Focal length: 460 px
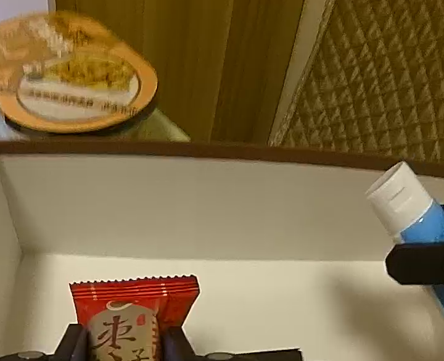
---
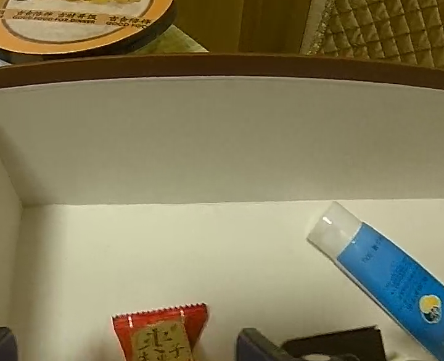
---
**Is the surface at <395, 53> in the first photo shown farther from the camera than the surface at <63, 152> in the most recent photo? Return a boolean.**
true

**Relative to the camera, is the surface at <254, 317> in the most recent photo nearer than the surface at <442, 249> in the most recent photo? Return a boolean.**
true

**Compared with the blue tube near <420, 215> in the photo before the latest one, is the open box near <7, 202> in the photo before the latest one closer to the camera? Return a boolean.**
false

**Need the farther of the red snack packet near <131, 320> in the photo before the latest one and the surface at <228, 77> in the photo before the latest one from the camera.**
the surface at <228, 77> in the photo before the latest one

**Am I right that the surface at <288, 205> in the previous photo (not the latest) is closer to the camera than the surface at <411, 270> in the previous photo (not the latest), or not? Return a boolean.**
false

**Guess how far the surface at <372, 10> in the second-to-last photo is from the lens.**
668 millimeters

